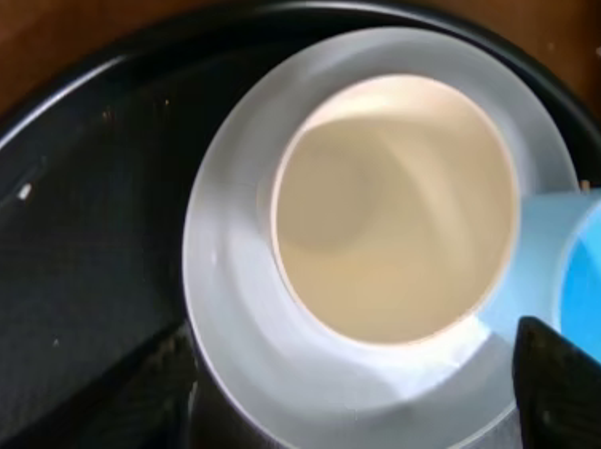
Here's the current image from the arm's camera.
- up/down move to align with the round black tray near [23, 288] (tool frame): 53 mm down.
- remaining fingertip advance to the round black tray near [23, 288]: 79 mm.
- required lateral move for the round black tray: Left.
